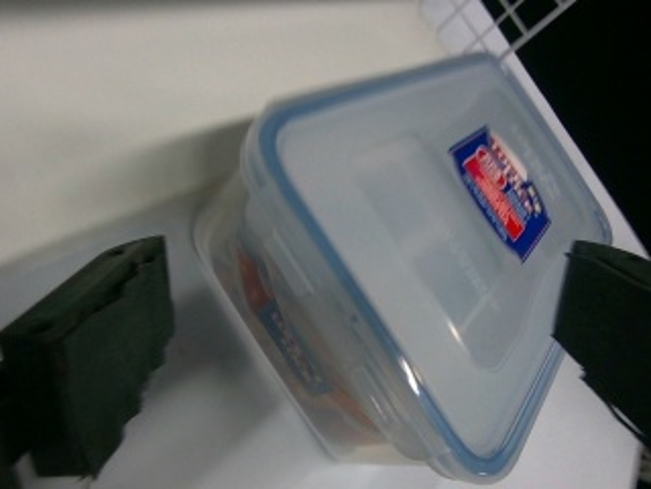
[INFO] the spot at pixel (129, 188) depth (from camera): 14.3 centimetres
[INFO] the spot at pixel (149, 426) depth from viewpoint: 13.3 centimetres
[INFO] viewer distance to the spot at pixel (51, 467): 6.2 centimetres
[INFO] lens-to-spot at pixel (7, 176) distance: 12.3 centimetres
